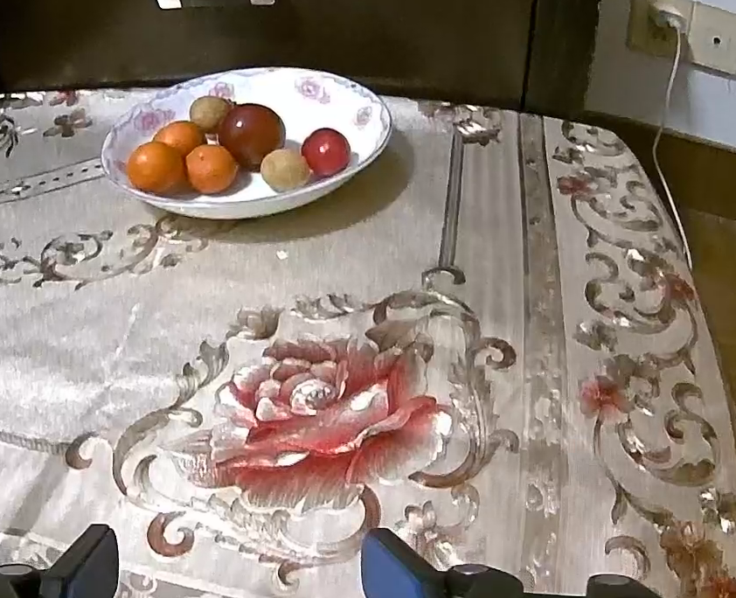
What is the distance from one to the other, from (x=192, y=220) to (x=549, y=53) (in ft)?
0.926

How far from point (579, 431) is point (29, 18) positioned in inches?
20.44

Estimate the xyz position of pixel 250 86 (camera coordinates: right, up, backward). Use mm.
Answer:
(-81, 159, -458)

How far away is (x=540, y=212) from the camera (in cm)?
38.3

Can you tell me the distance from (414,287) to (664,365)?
0.133 metres

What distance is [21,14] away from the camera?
1.520 feet

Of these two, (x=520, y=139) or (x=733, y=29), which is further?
(x=733, y=29)

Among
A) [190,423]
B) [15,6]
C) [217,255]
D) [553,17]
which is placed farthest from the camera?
[15,6]

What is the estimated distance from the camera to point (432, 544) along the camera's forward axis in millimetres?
224

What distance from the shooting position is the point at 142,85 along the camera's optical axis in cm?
50.7

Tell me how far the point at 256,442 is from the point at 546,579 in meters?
0.128

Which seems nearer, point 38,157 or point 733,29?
point 38,157

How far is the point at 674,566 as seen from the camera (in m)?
0.214

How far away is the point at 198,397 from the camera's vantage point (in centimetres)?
27.7

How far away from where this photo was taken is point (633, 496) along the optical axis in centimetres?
23.8

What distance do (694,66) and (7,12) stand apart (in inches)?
32.41

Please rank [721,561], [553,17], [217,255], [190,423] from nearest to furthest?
[721,561] → [190,423] → [217,255] → [553,17]

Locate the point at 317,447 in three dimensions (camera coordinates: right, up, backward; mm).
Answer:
(-20, -60, -257)

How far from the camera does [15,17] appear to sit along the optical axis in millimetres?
466

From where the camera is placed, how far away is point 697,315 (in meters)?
0.322

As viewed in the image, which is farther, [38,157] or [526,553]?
[38,157]

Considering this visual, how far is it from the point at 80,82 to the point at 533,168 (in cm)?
37.9

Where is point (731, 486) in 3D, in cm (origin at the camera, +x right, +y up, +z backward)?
(16.2, -7.3, -24.2)
